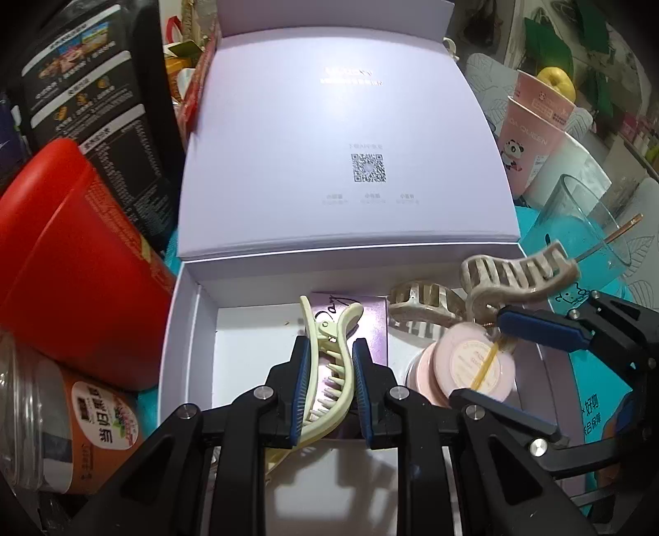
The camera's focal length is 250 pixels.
How far is the spot at pixel (278, 74) from where the picture was taken? Tell me briefly.

Roughly 135 millimetres from the viewpoint.

Estimate the distance that separates the spot at pixel (399, 143) and the spot at pixel (125, 253). Answer in a sentence.

My estimate is 168 millimetres.

How much distance separates the camera from the spot at pixel (422, 338)? Answer in a sentence.

The depth is 160 millimetres.

The spot at pixel (491, 116) farther than the spot at pixel (125, 253) by? Answer in a sentence.

That's about 360 millimetres.

Estimate the real-world distance between the spot at pixel (422, 338) and the spot at pixel (491, 116). Tell me briefly.

Roughly 663 millimetres in a straight line.

